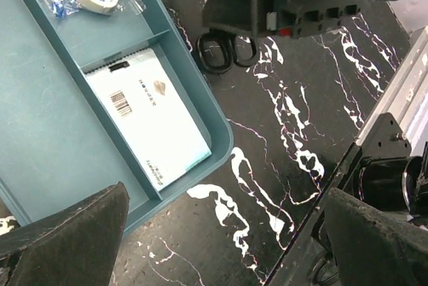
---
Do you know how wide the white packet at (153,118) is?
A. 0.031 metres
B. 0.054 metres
B.
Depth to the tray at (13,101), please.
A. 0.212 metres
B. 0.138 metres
A.
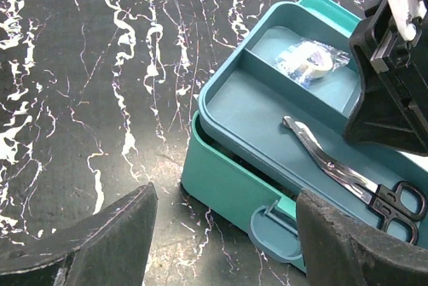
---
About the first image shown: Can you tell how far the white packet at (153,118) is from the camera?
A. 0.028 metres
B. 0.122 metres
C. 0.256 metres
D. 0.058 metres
C.
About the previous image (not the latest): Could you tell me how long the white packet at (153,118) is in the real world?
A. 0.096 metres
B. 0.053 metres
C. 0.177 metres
A.
